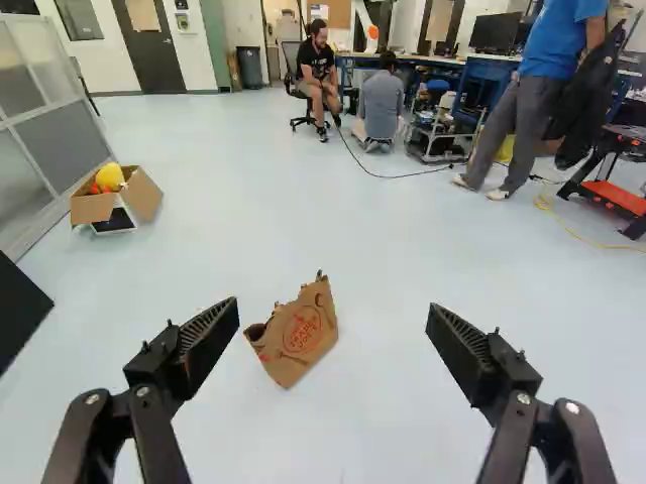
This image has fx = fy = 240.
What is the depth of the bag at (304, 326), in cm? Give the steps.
Real size ≈ 33.0 cm
Edges: (262, 363), (332, 303)
Size in the image = sqrt((332 - 262)^2 + (363 - 303)^2) = 92 px
Distance from the camera = focal length * real size / size in the image = 240 * 33.0 / 92 = 86.1 cm
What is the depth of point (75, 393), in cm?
85.7
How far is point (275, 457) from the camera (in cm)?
74.6
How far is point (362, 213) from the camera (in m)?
1.83
